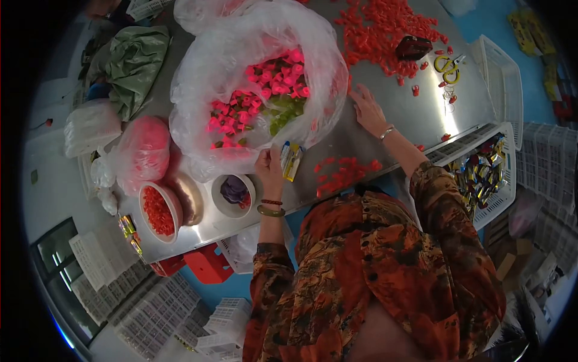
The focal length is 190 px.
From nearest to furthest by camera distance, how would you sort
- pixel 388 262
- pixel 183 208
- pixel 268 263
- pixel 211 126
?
pixel 388 262 → pixel 268 263 → pixel 211 126 → pixel 183 208

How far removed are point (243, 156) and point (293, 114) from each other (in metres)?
0.199

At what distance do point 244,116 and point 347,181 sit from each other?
1.270 ft

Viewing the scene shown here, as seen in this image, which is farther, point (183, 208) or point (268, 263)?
point (183, 208)

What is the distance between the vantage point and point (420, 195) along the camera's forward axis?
1.133 ft

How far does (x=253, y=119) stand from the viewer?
570 mm

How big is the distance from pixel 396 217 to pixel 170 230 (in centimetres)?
90.5

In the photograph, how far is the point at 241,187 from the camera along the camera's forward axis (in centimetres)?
63.1

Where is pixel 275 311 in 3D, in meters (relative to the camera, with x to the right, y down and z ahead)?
(-0.049, 0.200, 0.243)

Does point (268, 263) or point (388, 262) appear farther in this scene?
point (268, 263)

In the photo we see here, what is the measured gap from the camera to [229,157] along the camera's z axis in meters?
0.532

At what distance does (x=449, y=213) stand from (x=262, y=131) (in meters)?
0.551

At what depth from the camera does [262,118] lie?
0.562m

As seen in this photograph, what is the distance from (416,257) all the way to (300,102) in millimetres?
502

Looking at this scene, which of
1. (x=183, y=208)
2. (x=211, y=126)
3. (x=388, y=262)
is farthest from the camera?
(x=183, y=208)

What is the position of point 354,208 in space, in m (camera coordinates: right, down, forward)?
(0.110, 0.054, 0.414)

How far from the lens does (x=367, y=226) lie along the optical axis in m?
0.373

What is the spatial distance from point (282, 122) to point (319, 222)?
0.314 m

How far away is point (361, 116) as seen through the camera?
1.474ft

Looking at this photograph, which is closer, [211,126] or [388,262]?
[388,262]

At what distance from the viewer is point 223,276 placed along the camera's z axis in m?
1.087

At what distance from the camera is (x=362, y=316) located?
0.167 metres

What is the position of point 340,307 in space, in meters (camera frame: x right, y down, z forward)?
(0.043, 0.154, 0.196)
